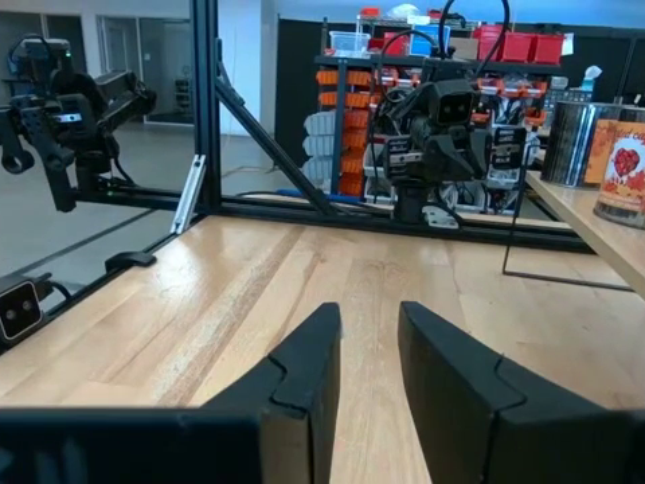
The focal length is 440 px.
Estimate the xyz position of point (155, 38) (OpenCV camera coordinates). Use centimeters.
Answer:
(-171.9, -209.2, 442.5)

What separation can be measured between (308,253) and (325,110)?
2.497 m

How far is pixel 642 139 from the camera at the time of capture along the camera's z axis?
31.9cm

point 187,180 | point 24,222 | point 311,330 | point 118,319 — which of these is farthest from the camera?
point 24,222

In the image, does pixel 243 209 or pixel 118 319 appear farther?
pixel 243 209

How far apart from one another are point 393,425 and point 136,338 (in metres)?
0.255

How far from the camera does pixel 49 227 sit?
115.21 inches

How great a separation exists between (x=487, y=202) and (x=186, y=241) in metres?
1.933

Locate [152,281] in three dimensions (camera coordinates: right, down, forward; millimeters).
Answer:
(-209, 49, 533)

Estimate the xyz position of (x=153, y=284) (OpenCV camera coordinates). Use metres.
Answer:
(-0.206, 0.052, 0.529)

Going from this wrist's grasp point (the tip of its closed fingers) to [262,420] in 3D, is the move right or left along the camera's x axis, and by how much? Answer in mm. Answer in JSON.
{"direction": "left", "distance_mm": 16}

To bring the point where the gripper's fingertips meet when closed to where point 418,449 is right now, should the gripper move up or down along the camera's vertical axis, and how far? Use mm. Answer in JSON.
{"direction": "down", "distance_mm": 128}

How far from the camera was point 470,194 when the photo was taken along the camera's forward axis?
2.316 m

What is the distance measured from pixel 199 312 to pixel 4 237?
2.960m

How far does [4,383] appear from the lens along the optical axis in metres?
0.347

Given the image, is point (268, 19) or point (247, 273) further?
point (268, 19)

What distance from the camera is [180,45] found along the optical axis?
445.1cm

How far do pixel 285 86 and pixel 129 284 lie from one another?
4.129m

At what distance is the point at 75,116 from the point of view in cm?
73.5

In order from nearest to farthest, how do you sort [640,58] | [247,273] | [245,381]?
[245,381] < [247,273] < [640,58]

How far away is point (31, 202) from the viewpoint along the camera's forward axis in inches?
133.20

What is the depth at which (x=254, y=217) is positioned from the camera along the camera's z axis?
0.792 m

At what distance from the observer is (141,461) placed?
0.035 meters

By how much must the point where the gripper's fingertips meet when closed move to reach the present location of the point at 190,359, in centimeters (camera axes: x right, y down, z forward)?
(-13.1, 8.8, 28.2)

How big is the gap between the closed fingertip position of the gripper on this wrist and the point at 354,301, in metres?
0.403

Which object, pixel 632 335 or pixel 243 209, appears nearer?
pixel 632 335

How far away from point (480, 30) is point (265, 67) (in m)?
2.721
